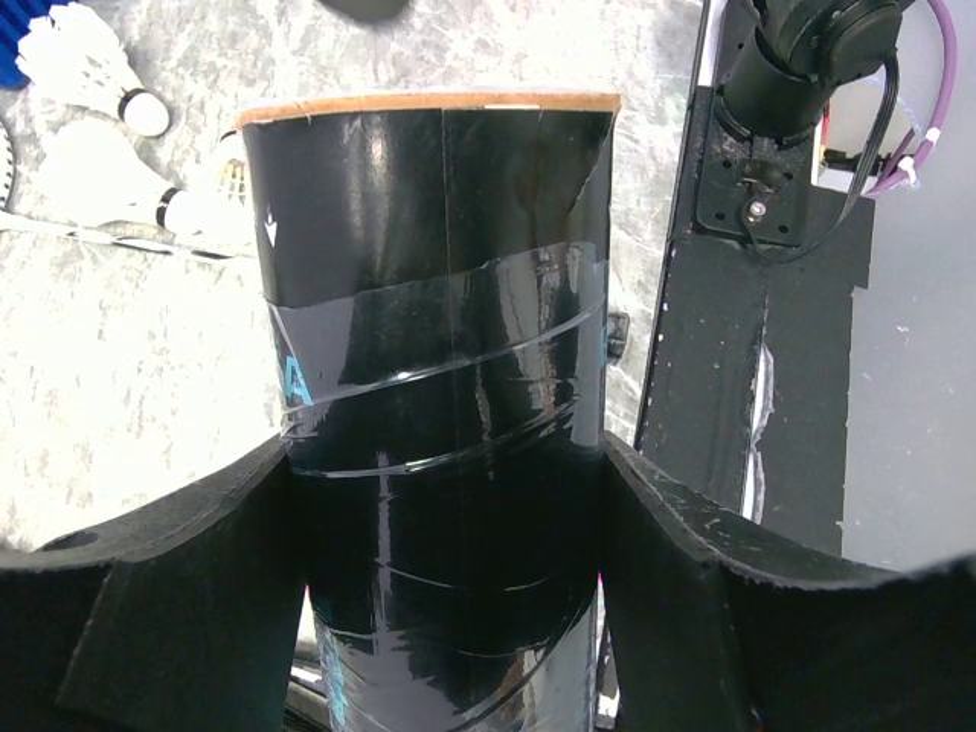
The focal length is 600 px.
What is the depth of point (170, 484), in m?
0.34
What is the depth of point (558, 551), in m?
0.09
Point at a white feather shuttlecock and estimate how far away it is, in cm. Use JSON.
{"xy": [77, 61], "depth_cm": 38.2}
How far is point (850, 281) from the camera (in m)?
0.37
